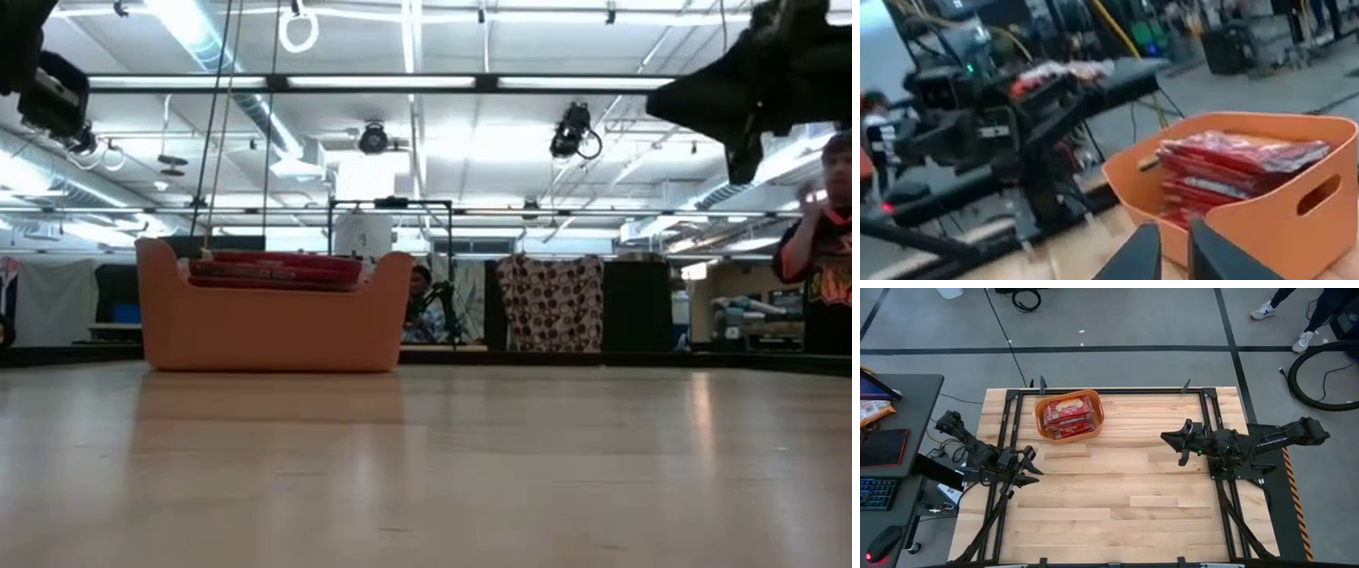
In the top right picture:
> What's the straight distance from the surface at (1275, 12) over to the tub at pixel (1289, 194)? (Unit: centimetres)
430.8 cm
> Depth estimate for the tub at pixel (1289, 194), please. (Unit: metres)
0.350 m
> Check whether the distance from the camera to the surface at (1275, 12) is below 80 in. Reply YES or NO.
NO
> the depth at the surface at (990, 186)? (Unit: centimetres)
95.5 cm
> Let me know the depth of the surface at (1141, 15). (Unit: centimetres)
474.5 cm
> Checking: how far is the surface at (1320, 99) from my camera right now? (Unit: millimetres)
3150 mm
